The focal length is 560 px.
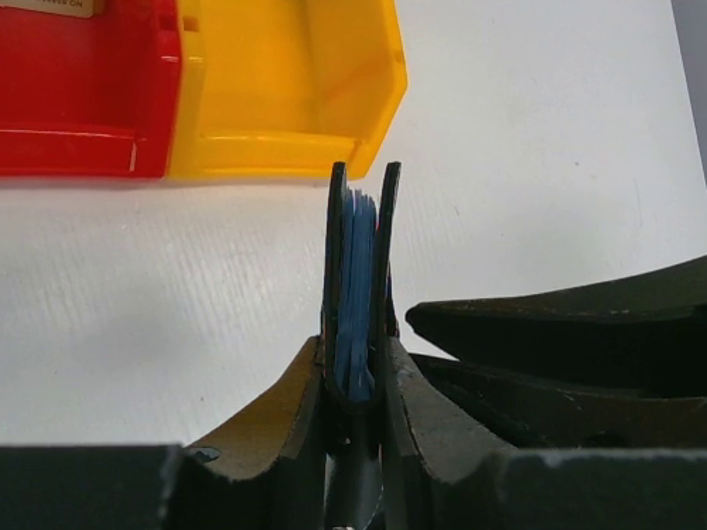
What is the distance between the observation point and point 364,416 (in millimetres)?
115

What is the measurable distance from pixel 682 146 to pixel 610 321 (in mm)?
580

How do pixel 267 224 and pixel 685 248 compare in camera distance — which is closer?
pixel 267 224

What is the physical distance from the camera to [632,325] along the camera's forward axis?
0.373 ft

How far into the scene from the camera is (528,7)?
18.81 inches

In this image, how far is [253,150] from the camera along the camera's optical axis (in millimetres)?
289

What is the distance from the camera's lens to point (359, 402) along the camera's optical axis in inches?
4.51

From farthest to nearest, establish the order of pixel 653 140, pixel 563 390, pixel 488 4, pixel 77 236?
pixel 653 140 > pixel 488 4 > pixel 77 236 > pixel 563 390

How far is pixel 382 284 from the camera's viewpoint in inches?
4.98

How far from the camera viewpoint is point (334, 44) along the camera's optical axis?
336 millimetres

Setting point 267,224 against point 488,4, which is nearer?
point 267,224

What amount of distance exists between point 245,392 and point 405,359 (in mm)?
217

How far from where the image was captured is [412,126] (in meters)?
0.401

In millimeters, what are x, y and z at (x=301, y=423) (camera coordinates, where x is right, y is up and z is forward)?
(-8, -25, 87)

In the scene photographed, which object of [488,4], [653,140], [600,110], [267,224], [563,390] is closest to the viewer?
[563,390]

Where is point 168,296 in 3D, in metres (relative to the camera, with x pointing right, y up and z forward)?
(-0.100, -0.017, 0.302)

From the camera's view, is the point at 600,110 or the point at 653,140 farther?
the point at 653,140

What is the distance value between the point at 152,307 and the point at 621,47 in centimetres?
50.6

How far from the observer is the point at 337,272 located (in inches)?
5.06

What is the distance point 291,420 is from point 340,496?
0.149 feet

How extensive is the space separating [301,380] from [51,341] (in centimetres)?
21.3

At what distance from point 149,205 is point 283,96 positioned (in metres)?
0.107

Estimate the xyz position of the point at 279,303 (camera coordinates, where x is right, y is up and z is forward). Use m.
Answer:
(-0.045, -0.023, 0.335)
